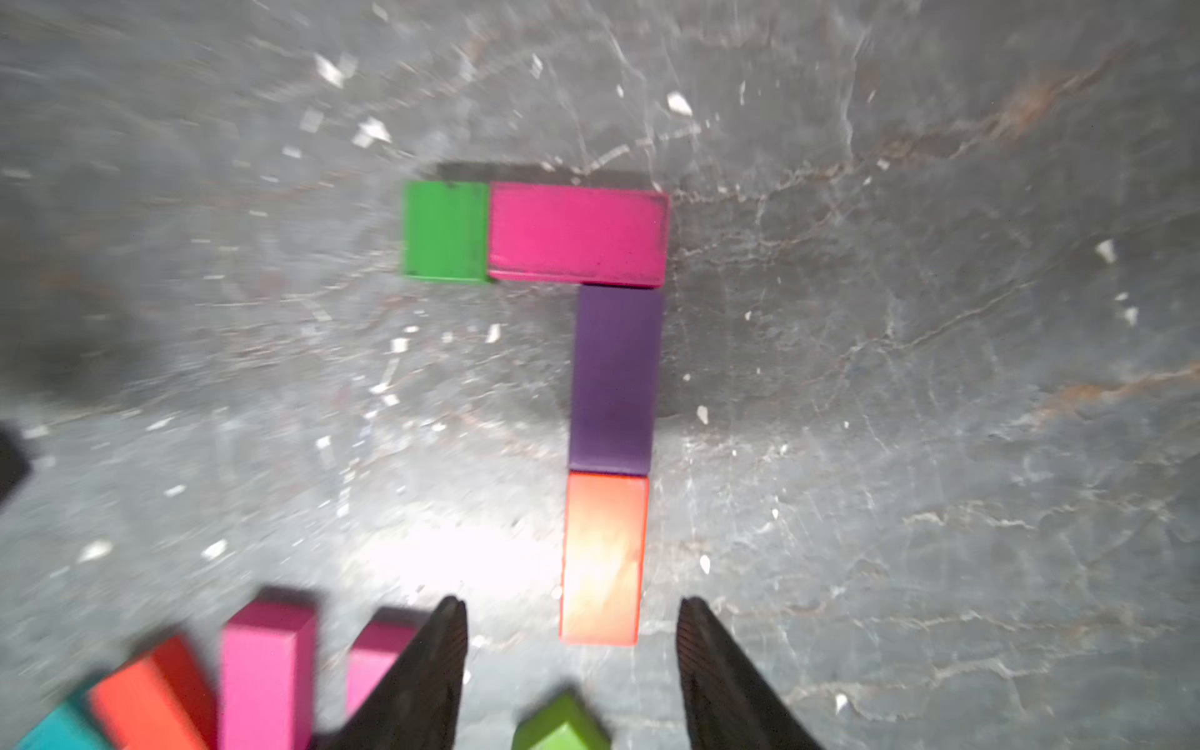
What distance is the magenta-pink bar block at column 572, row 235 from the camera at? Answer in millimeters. 142 mm
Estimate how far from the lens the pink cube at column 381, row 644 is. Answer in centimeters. 16 cm
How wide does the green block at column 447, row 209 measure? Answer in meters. 0.03 m
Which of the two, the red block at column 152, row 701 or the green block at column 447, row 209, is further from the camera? the red block
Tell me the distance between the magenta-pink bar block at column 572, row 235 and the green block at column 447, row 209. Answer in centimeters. 4 cm
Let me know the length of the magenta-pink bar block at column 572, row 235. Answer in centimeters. 6 cm
